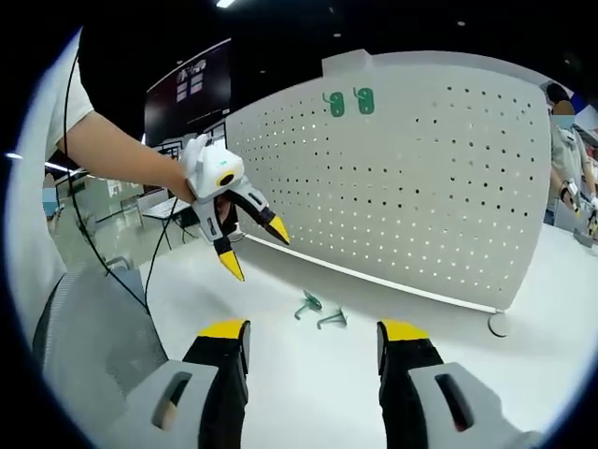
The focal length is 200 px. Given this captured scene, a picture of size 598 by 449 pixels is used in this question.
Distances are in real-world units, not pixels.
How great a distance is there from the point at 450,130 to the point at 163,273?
661 millimetres

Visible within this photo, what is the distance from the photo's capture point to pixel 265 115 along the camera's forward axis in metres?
0.38

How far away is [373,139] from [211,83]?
0.68 m

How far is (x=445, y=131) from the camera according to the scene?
0.20 metres

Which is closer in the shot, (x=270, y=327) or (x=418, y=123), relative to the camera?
(x=418, y=123)

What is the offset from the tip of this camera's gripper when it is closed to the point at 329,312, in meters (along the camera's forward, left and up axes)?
(0.164, -0.018, -0.075)

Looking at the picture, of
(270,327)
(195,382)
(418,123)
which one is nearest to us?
(195,382)

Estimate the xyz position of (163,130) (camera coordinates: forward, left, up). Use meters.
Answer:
(0.635, 0.674, 0.457)

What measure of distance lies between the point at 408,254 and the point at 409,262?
1.4 centimetres

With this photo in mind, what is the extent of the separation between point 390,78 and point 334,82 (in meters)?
0.10

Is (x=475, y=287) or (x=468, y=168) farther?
(x=475, y=287)

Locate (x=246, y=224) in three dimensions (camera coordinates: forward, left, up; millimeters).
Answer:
(577, 195, 15)

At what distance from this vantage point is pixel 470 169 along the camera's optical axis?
19.1cm

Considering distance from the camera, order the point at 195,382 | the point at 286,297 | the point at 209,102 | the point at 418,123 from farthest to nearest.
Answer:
the point at 209,102 > the point at 286,297 > the point at 418,123 > the point at 195,382

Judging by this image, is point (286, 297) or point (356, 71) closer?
point (356, 71)

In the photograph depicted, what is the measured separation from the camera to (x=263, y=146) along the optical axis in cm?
41.3

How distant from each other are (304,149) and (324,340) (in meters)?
0.32

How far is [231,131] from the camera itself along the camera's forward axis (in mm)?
473

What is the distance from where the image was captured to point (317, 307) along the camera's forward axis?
0.31 meters

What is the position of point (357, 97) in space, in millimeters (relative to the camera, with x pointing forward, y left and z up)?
(251, -73, 205)

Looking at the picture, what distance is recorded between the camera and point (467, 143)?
180 mm

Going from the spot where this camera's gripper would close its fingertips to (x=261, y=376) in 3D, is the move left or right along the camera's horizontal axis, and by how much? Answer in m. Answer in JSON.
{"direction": "left", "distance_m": 0.072}

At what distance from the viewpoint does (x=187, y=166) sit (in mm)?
202

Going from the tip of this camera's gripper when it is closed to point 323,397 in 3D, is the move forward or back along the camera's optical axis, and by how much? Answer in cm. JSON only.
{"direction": "forward", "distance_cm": 3.4}

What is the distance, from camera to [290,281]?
37.8 cm

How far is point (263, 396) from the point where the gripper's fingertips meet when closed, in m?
0.15

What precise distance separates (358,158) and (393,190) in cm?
7.5
